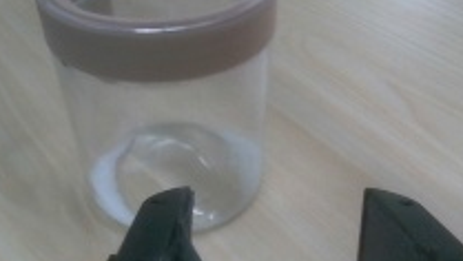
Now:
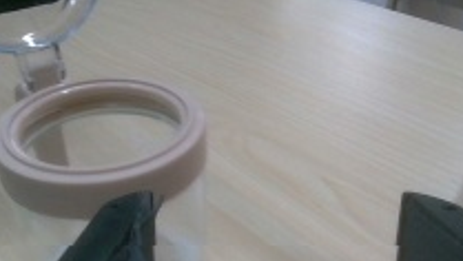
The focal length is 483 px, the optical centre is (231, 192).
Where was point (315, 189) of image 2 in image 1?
[380, 94]
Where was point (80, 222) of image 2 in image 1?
[136, 89]
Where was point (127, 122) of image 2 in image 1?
out of view
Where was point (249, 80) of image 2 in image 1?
out of view
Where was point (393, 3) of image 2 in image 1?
out of view
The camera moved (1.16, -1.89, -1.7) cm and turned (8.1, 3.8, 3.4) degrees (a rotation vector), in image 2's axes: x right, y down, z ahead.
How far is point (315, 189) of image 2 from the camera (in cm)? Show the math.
In image 1: (380, 94)
Lens distortion: small
With the camera's turn undone = (380, 94) rotated by (-8.1, -3.8, -3.4) degrees = (339, 157)
Disparity in y = 157 - 189 = -32 px
Pixels from centre = 157 - 192 = -35 px
Depth = (focal length × move down - pixels from centre × move ahead) / disparity = (483 × (-1.89) - (-35) × (-1.7)) / (-32) = (-912.87 - 59.5) / (-32) = -972.37 / (-32) = 30.4 cm
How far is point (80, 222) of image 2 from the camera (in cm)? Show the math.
In image 1: (136, 89)
Lens distortion: small
With the camera's turn undone = (136, 89) rotated by (-8.1, -3.8, -3.4) degrees = (100, 164)
Disparity in y = 164 - 222 = -58 px
Pixels from centre = 164 - 192 = -28 px
Depth = (focal length × move down - pixels from centre × move ahead) / disparity = (483 × (-1.89) - (-28) × (-1.7)) / (-58) = (-912.87 - 47.6) / (-58) = -960.47 / (-58) = 16.6 cm
